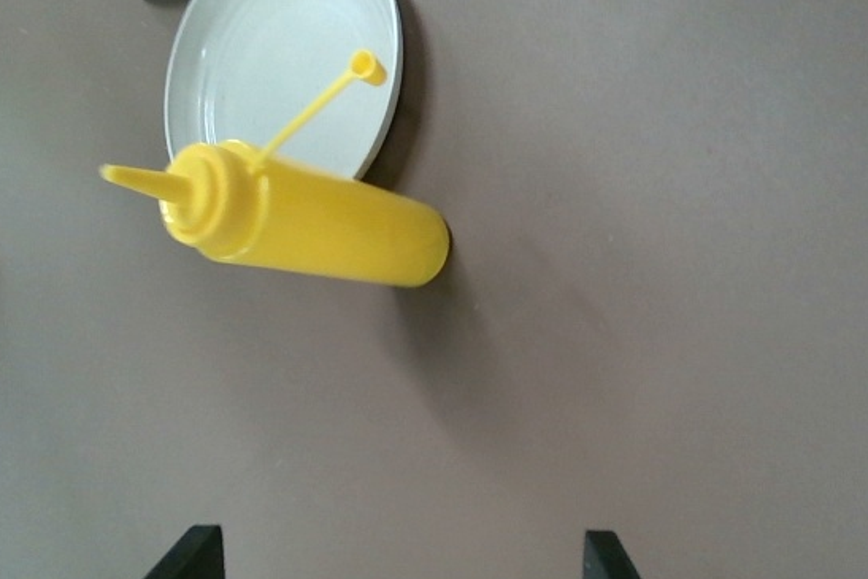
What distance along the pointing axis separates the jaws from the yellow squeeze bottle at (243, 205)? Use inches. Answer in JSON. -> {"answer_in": 2.6}
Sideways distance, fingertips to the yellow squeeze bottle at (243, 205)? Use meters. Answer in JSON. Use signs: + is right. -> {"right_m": -0.062}
